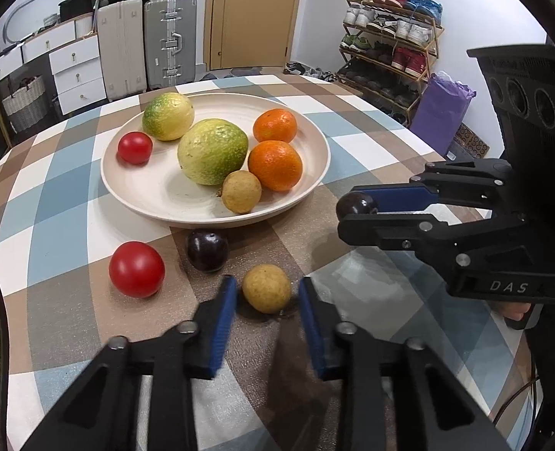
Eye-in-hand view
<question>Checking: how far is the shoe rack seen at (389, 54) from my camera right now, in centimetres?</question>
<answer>109.2 centimetres</answer>
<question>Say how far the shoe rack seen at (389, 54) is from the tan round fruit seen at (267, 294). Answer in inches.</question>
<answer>65.4 inches</answer>
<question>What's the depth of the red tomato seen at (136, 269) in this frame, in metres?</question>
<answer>0.101 metres</answer>
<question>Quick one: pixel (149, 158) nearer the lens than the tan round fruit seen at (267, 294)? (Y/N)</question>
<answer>N</answer>
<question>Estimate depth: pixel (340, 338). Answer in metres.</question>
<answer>0.074 metres</answer>
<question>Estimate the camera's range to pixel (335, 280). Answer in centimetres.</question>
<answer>14.5 centimetres</answer>
